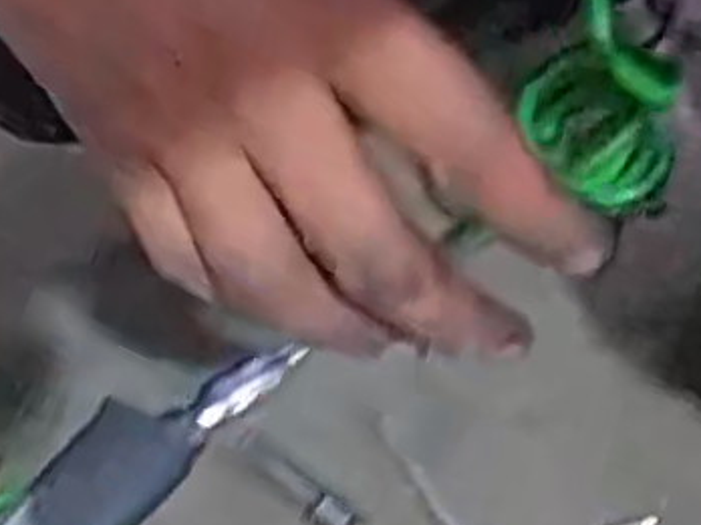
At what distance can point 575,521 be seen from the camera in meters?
0.648

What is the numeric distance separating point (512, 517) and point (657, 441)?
87 millimetres

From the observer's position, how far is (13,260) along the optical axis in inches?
26.06

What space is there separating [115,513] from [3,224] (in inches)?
7.00

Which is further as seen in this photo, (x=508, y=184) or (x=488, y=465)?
(x=488, y=465)

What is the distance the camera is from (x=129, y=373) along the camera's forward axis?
65.6cm

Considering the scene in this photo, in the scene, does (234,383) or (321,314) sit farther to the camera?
(234,383)

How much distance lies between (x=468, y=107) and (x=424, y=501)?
1.384 feet

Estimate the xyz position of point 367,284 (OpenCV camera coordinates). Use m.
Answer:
(0.004, 0.005, 0.266)

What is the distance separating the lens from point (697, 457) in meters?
0.660

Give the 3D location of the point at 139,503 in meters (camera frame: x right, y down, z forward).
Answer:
(-0.102, 0.117, 0.593)

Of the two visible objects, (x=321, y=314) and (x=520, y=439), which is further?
(x=520, y=439)

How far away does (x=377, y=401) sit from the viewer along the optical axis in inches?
25.88

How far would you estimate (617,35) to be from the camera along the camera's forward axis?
481 millimetres

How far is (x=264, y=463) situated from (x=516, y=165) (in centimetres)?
41.1

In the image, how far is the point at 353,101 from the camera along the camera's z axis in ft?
0.837

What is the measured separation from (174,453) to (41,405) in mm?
87

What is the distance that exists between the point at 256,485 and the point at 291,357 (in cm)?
7.0

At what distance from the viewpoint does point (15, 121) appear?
1.349ft

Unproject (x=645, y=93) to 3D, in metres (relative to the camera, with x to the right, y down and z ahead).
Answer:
(0.112, -0.064, 0.488)

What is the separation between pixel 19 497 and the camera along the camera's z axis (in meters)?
0.598
